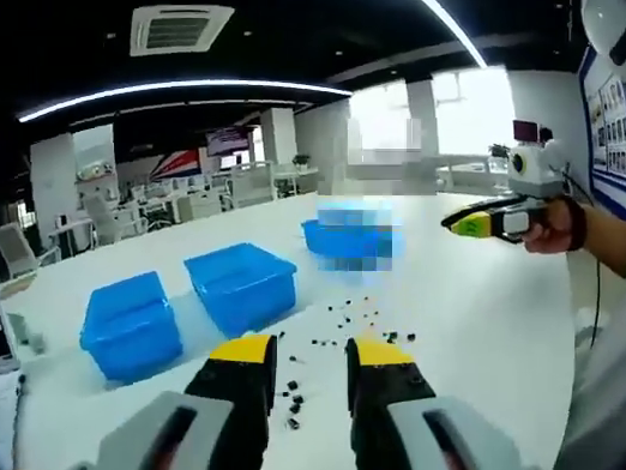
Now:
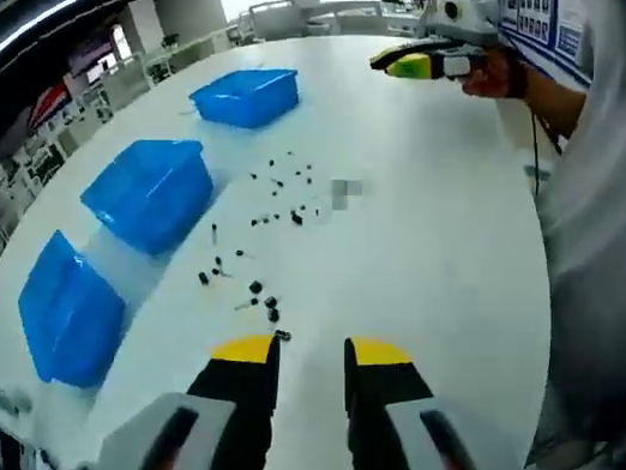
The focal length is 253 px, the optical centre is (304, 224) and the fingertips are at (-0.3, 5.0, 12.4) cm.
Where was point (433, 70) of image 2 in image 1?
[493, 228]
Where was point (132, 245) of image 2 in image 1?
[213, 319]
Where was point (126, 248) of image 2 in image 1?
[207, 319]
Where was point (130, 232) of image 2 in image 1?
[215, 307]
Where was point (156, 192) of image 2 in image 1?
[247, 289]
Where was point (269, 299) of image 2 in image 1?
[297, 396]
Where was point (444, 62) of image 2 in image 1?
[504, 220]
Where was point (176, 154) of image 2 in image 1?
[274, 267]
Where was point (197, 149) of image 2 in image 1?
[291, 270]
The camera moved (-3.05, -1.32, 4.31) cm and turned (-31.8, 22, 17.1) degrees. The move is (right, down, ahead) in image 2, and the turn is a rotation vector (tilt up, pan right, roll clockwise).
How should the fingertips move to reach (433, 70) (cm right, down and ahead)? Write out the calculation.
Same point in image 1: (493, 228)
Lens distortion: too large to triangulate
Depth: about 19.8 cm
Right of the camera: about 13.2 cm
Down from the camera: about -15.7 cm
From the fingertips = (right, down, depth) - fingertips = (13.2, -15.7, 19.8) - (-0.3, 5.0, 12.4) = (13.5, -20.7, 7.4) cm
Between the fingers? no
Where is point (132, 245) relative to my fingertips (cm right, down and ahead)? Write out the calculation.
Same point in image 1: (213, 319)
Lens distortion: too large to triangulate
Depth: about 21.4 cm
Right of the camera: about -17.6 cm
Down from the camera: about 2.2 cm
From the fingertips = (right, down, depth) - fingertips = (-17.6, 2.2, 21.4) - (-0.3, 5.0, 12.4) = (-17.3, -2.8, 9.0) cm
Between the fingers? no
